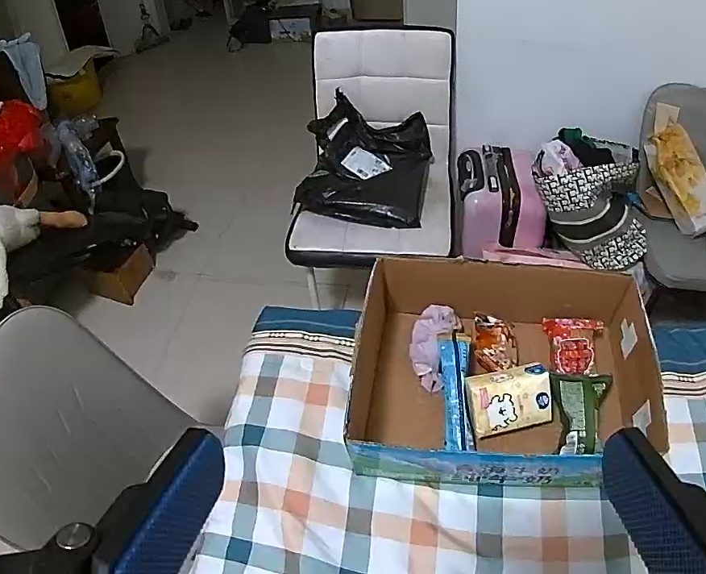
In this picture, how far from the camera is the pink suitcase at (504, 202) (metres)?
~1.20 metres
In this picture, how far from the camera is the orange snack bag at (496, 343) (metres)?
~0.58 metres
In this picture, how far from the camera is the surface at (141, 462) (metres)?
~0.82 metres
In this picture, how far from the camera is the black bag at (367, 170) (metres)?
~1.29 metres
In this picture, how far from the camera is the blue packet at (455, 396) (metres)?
~0.54 metres
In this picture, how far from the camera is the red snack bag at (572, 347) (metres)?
~0.57 metres
